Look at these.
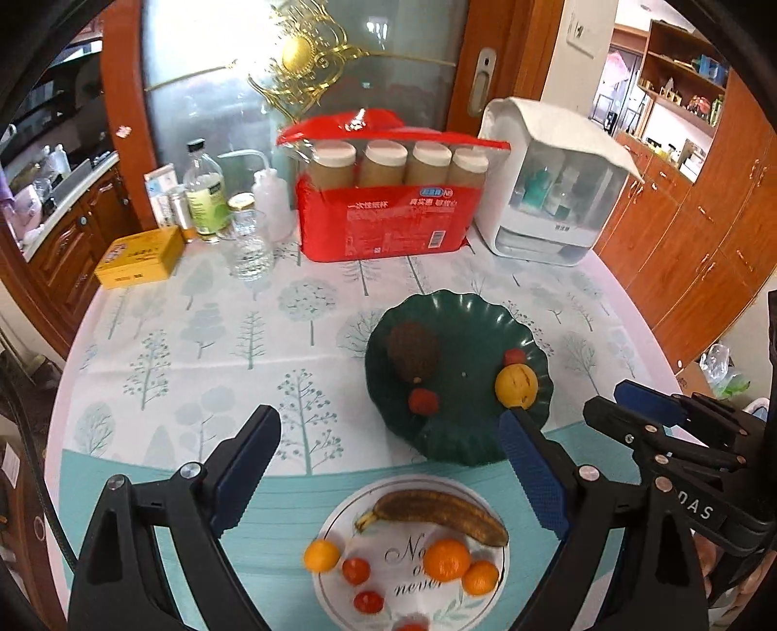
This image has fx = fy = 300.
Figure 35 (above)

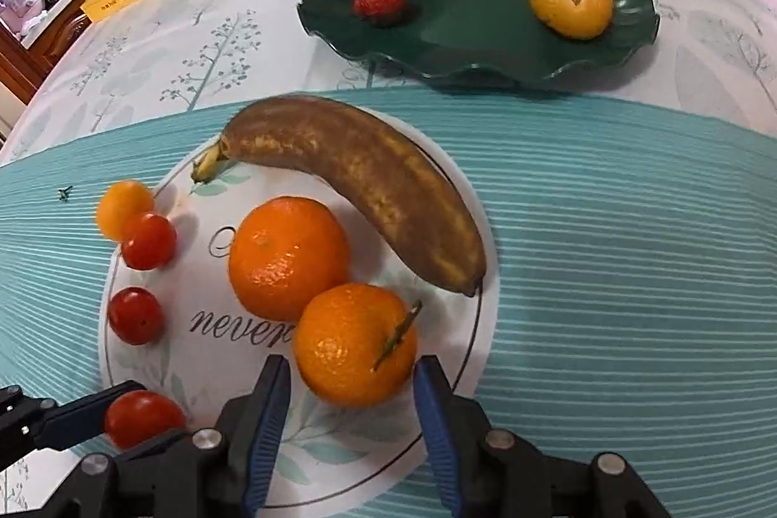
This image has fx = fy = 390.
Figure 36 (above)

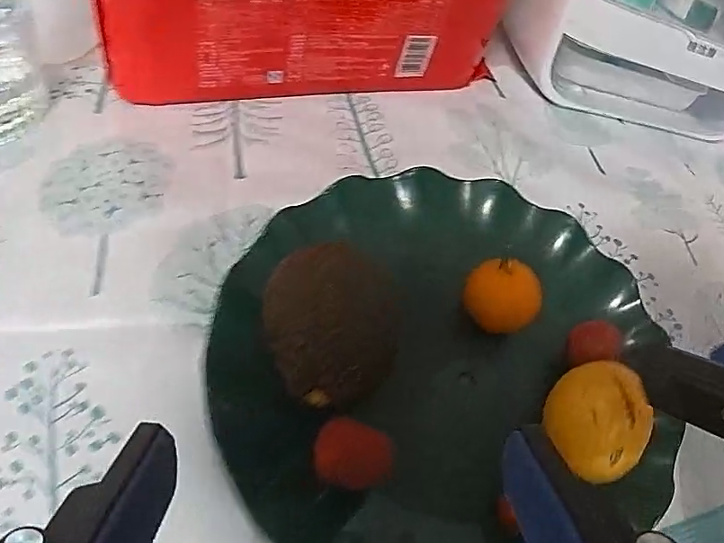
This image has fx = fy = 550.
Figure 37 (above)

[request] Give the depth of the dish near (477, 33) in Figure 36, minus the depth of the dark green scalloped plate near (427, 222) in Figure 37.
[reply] -122mm
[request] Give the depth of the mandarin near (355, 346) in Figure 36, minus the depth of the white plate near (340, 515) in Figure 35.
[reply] -146mm
